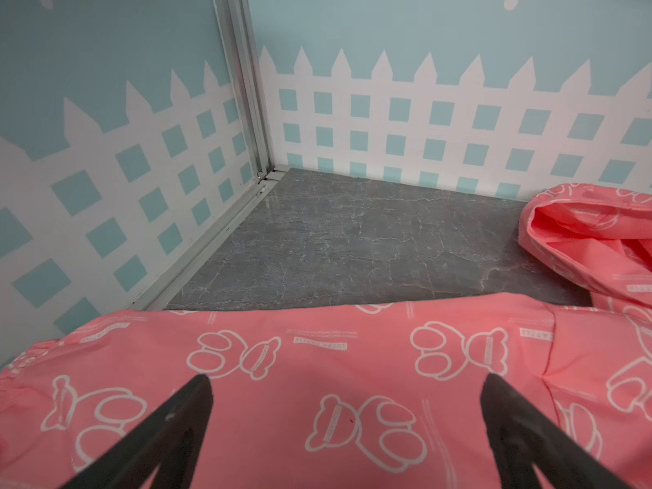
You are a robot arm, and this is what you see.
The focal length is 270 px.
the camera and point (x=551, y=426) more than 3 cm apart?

Yes

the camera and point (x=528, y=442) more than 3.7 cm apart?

Yes

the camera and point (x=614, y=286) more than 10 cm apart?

Yes

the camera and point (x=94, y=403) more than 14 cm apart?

Yes

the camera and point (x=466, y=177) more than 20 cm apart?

Yes

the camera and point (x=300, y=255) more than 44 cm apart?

No

